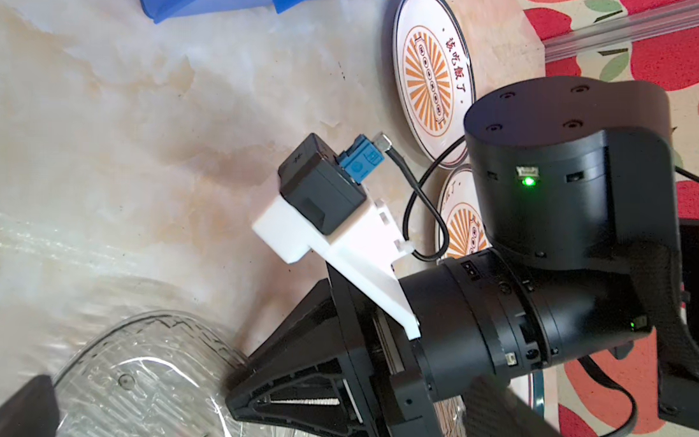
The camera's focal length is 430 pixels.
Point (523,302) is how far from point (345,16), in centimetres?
Straight line: 25 centimetres.
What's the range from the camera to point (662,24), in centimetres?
84 centimetres.
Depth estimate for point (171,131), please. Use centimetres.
22 centimetres, roughly.
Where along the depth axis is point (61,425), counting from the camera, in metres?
It's about 0.18 metres away.
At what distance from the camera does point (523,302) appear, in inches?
Around 9 inches.
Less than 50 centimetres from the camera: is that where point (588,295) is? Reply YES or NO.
YES.
